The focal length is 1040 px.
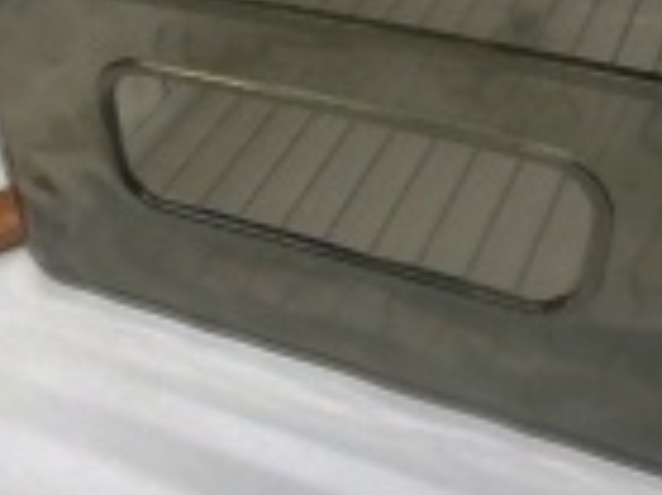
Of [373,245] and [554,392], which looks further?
[373,245]

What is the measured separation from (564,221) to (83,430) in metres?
0.108

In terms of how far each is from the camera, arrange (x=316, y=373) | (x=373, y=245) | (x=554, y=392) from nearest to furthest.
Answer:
(x=554, y=392), (x=316, y=373), (x=373, y=245)

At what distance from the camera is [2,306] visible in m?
0.215

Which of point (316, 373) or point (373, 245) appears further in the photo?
point (373, 245)

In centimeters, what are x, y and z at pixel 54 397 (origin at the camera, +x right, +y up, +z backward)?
(-5.4, -2.9, -19.6)

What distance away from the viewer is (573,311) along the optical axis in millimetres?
164

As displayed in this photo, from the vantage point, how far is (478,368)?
180 millimetres

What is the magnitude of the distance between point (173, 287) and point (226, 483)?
0.041 meters

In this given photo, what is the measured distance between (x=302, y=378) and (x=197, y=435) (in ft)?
0.075

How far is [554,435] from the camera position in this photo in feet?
0.601

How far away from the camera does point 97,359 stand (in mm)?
204

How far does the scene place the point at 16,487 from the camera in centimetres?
18.1

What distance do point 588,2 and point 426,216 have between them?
101 mm

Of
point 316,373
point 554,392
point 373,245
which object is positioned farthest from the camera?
point 373,245

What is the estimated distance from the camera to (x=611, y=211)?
5.90 inches

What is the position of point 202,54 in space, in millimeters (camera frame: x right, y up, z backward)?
(-20, 30, -160)

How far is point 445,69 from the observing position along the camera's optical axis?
14.4cm

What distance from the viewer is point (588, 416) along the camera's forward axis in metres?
0.177

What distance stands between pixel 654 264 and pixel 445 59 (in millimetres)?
42

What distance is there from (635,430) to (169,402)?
0.270ft

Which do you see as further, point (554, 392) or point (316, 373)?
point (316, 373)

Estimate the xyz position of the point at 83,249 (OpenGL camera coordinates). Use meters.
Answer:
(-0.051, -0.001, -0.207)
